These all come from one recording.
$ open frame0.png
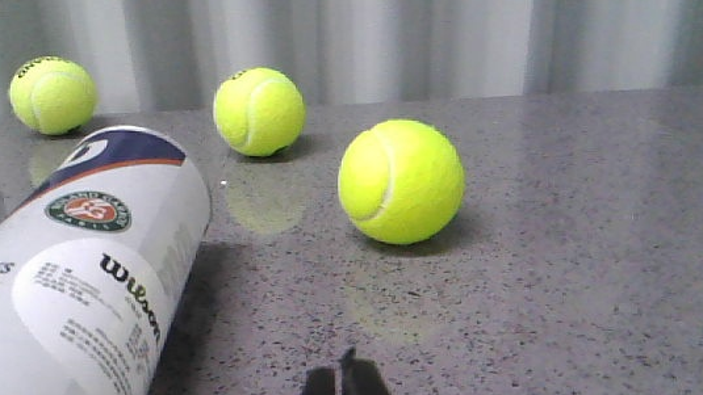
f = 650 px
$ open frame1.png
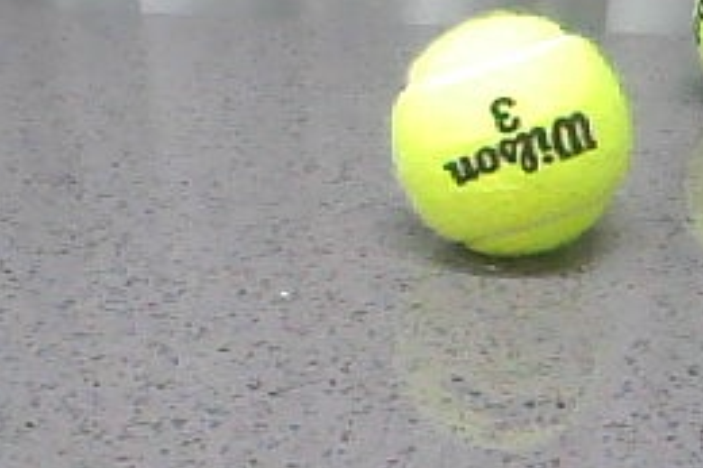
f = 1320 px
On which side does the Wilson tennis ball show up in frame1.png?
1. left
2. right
2. right
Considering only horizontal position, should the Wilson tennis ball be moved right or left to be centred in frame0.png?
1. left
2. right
2. right
